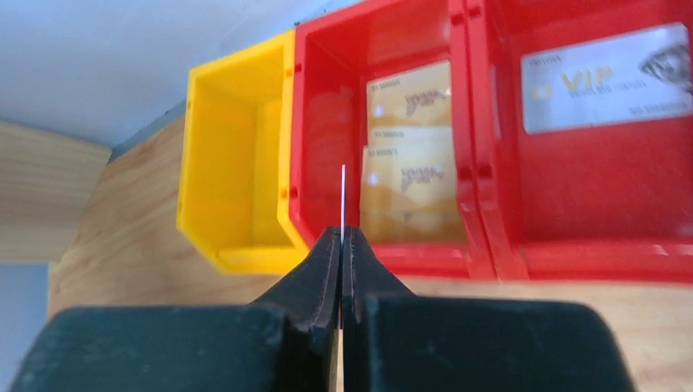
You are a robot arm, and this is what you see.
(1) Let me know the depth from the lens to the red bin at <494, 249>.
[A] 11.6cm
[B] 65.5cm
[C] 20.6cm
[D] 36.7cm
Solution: C
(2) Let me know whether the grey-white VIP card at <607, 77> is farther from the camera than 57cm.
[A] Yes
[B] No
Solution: B
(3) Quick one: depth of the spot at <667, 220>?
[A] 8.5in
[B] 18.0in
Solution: A
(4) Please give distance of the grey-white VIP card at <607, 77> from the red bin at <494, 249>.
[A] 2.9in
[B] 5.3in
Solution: B
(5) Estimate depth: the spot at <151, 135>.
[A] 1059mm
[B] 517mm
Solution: B
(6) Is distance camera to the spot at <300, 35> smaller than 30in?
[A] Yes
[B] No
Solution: A
